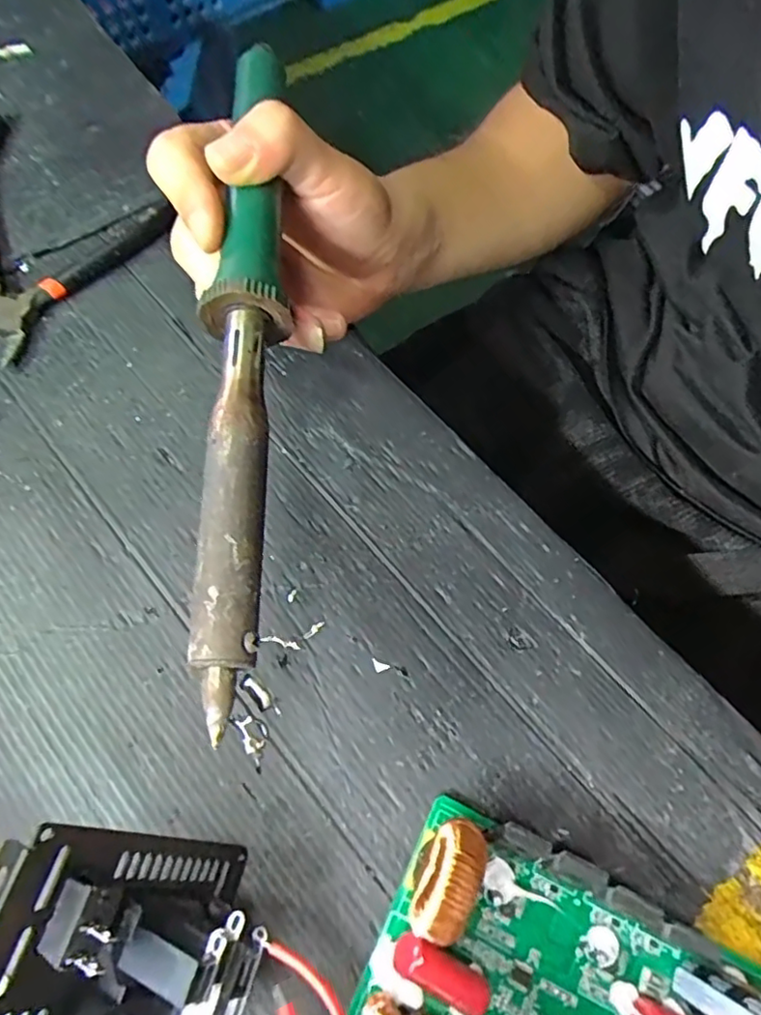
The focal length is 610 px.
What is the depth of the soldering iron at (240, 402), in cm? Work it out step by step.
Edges: (249, 48), (223, 734)
True span parallel to the image plane ≈ 23.9 cm
Span in pixels = √((249 − 223)² + (734 − 48)²) = 686 px
Distance = focal length × true span / span in pixels = 610 × 23.9 / 686 = 21.3 cm
